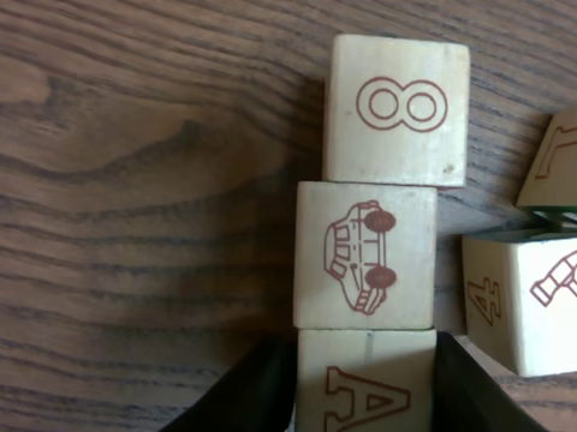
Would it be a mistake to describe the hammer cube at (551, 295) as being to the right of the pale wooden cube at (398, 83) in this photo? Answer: No
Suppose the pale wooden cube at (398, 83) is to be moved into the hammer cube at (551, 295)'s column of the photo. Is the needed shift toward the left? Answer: No
